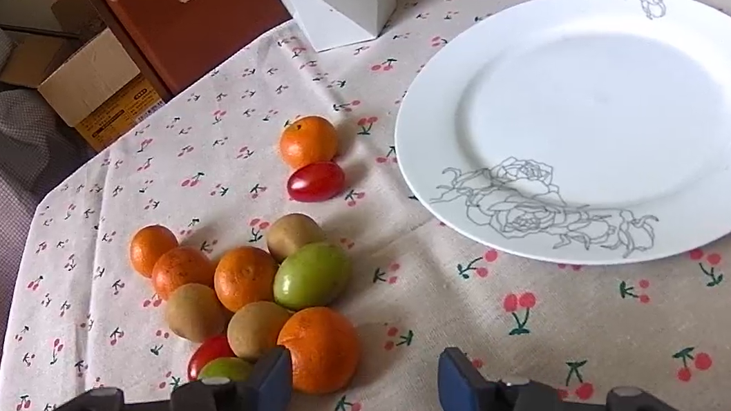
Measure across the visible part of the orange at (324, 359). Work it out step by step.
Actual size ≈ 3.2 cm
Edge pixels: (307, 309), (335, 390)
Size in pixels = √((335 − 307)² + (390 − 309)²) = 86 px
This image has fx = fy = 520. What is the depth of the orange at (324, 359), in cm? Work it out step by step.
Depth = focal length × actual size / size in pixels = 520 × 3.2 / 86 = 19.3 cm
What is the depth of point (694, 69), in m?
0.215
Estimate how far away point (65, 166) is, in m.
0.562
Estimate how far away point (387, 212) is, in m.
0.246
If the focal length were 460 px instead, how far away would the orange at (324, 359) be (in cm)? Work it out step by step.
Depth = focal length × actual size / size in pixels = 460 × 3.2 / 86 = 17.1 cm
